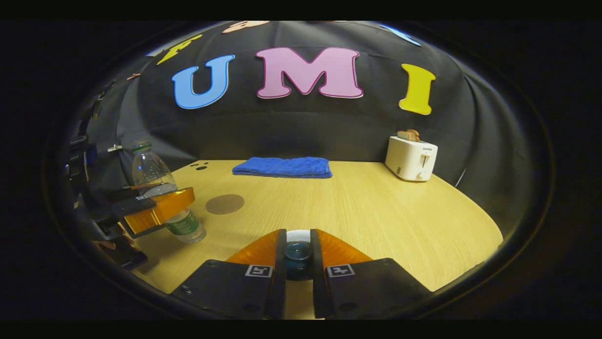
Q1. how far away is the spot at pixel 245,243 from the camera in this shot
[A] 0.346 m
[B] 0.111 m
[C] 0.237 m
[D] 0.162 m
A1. [C] 0.237 m

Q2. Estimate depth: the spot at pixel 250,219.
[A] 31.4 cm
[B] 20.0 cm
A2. [A] 31.4 cm

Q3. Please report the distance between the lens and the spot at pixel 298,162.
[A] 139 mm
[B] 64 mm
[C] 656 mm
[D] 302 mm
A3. [C] 656 mm

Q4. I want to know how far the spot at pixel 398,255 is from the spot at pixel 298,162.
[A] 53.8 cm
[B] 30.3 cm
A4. [A] 53.8 cm

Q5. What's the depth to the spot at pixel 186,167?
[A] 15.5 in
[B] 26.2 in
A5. [B] 26.2 in

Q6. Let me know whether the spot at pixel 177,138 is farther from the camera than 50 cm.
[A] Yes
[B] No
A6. [A] Yes

